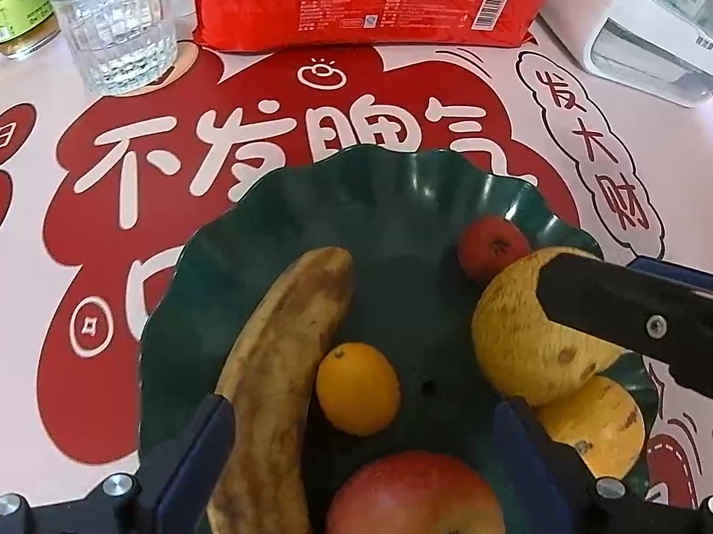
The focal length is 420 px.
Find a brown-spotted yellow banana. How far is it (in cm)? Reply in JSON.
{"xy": [257, 512], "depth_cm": 12.0}
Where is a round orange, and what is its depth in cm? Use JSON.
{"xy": [355, 377], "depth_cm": 14.5}
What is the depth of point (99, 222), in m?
0.19
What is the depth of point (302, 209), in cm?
18.6
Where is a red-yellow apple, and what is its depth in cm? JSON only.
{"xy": [416, 528], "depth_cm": 10.7}
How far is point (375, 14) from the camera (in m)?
0.24
